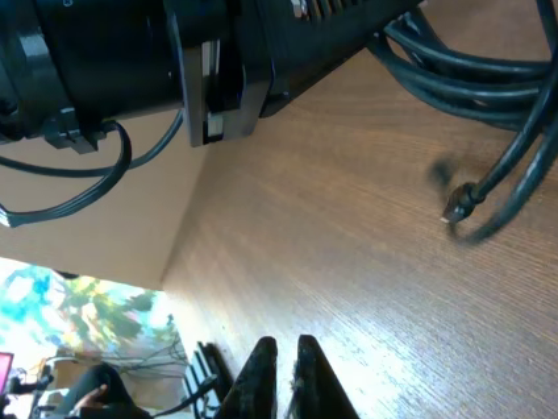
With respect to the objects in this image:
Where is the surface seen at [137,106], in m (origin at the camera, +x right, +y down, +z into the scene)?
(-0.045, -0.033, 0.136)

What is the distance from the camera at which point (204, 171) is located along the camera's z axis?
0.856 metres

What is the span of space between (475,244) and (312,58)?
18.8 cm

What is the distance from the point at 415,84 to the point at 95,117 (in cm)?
11.5

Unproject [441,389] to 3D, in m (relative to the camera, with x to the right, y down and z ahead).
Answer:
(0.099, 0.109, 0.257)

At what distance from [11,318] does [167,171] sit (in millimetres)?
2071

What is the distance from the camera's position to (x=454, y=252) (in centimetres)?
27.9

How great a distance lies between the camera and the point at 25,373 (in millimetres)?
2306

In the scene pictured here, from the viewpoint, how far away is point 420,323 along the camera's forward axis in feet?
0.939

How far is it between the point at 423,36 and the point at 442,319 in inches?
7.23

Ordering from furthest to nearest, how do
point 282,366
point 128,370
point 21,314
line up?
point 128,370 > point 21,314 > point 282,366

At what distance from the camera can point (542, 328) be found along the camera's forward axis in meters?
0.217

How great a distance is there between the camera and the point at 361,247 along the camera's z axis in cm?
36.4

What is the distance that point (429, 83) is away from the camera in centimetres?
15.4

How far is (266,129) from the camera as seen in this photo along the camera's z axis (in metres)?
0.632

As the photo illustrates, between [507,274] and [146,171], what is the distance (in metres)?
0.714

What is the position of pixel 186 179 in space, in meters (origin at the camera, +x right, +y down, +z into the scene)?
(-0.187, -0.060, 0.868)

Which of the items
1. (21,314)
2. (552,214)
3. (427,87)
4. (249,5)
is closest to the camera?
(249,5)

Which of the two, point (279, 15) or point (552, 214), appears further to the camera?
point (552, 214)

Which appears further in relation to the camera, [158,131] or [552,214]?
[158,131]

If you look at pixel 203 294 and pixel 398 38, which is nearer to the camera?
pixel 398 38

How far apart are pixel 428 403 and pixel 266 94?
0.222 meters

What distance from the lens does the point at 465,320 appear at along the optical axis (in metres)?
0.258
